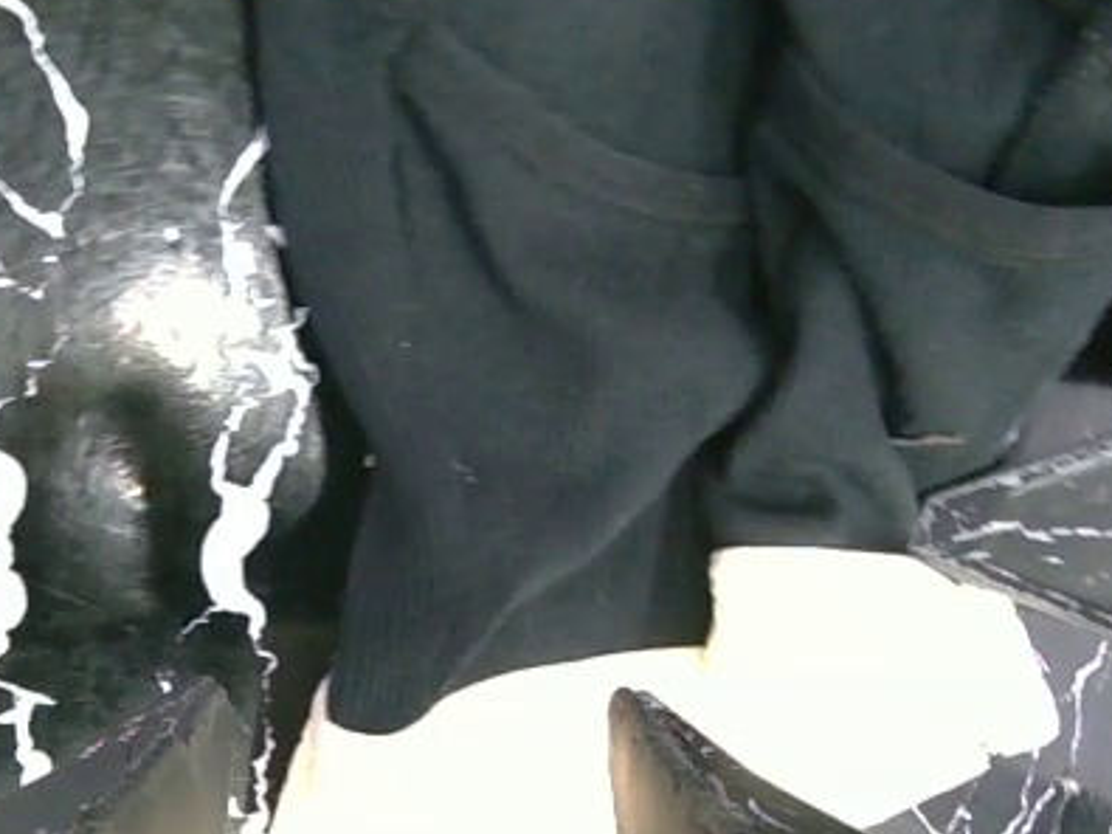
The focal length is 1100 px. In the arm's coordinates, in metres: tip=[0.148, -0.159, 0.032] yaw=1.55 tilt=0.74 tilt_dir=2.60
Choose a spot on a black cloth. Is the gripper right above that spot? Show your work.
Black cloth: at (705, 212)
Spot straight below the gripper: (378, 681)
Offset right in the picture ~ 0.055 m
Offset up in the picture ~ 0.069 m
Picture right, in the arm's axes = (cos(yaw), sin(yaw)) = (cos(1.55), sin(1.55)) = (0.021, 1.000)
Picture up, in the arm's axes = (-sin(yaw), cos(yaw)) = (-1.000, 0.021)
Move = offset right * picture right + offset up * picture up = 0.055 * (0.021, 1.000) + 0.069 * (-1.000, 0.021) = (-0.068, 0.056) m
Target = tip + move = (0.148, -0.159) + (-0.068, 0.056) = (0.080, -0.103) m
Distance to move = sqrt((-0.068)**2 + 0.056**2) = 0.088 m
Lined up (within 0.02 m)? 0.088 >= 0.02, so no
